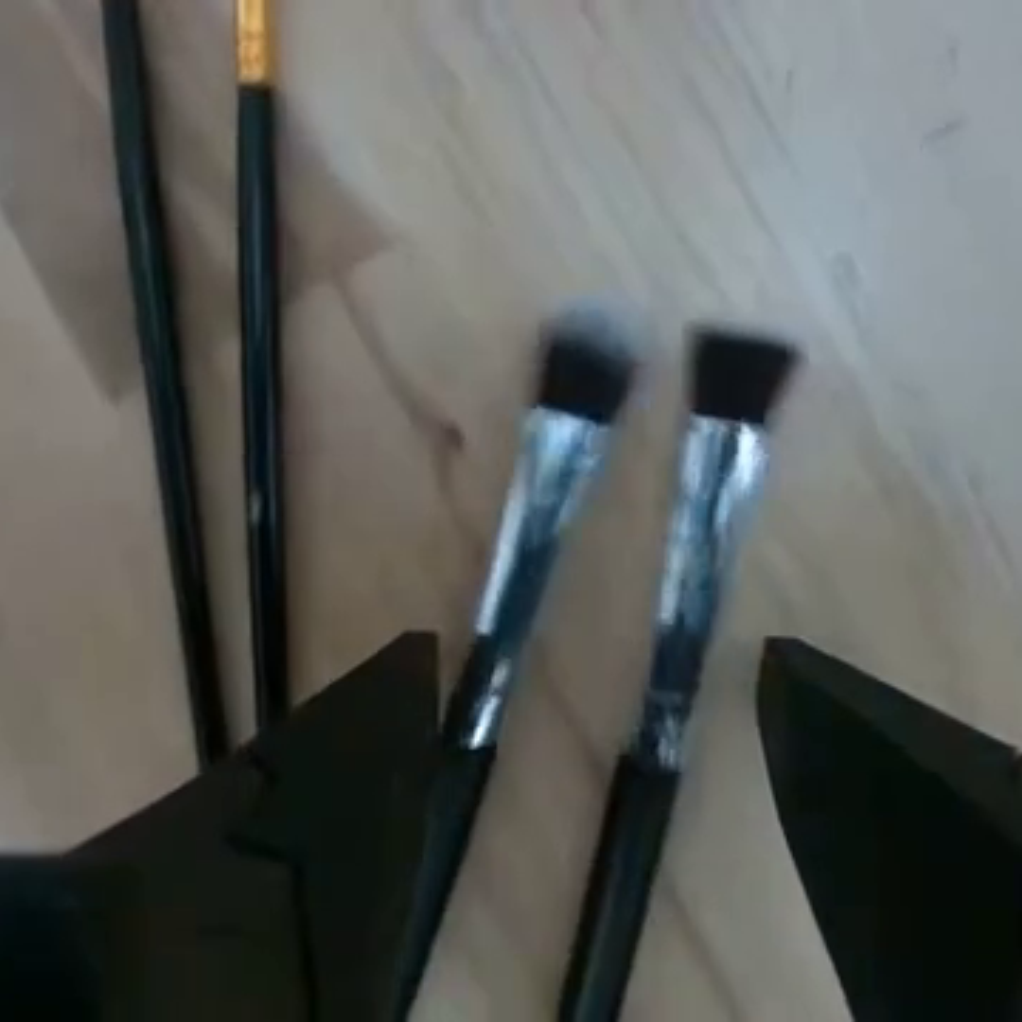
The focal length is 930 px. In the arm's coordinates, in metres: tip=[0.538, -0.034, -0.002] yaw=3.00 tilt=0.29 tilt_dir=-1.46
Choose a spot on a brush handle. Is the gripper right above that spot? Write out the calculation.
Brush handle: at (637, 813)
Where the gripper would land: (602, 664)
Error right in the picture ≈ 0.005 m
Error up in the picture ≈ -0.018 m
Picture right, in the arm's axes = (cos(yaw), sin(yaw)) = (cos(3.00), sin(3.00)) = (-0.990, 0.141)
Picture up, in the arm's axes = (-sin(yaw), cos(yaw)) = (-0.141, -0.990)
Move = error right × picture right + error up × picture up = 0.005 × (-0.990, 0.141) + (-0.018) × (-0.141, -0.990) = (-0.002, 0.019) m
Goal = tip + move = (0.538, -0.034) + (-0.002, 0.019) = (0.536, -0.015) m
Distance to move = √((-0.002)² + 0.019²) = 0.019 m
Lined up (within 0.02 m)? 0.019 < 0.02, so yes
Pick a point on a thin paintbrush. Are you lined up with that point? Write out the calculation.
Thin paintbrush: at (137, 174)
Where the gripper would land: (602, 664)
Error right in the picture ≈ -0.055 m
Error up in the picture ≈ 0.059 m
Picture right, in the arm's axes = (cos(yaw), sin(yaw)) = (cos(3.00), sin(3.00)) = (-0.990, 0.141)
Picture up, in the arm's axes = (-sin(yaw), cos(yaw)) = (-0.141, -0.990)
Move = error right × picture right + error up × picture up = -0.055 × (-0.990, 0.141) + 0.059 × (-0.141, -0.990) = (0.046, -0.066) m
Goal = tip + move = (0.538, -0.034) + (0.046, -0.066) = (0.584, -0.100) m
Distance to move = √(0.046² + (-0.066)²) = 0.080 m
Lined up (within 0.02 m)? 0.080 ≥ 0.02, so no
